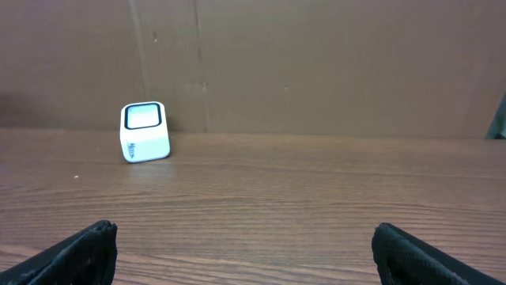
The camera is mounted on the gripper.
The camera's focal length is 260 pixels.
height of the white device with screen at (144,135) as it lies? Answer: 8.8 cm
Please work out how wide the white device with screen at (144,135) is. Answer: 8.9 cm
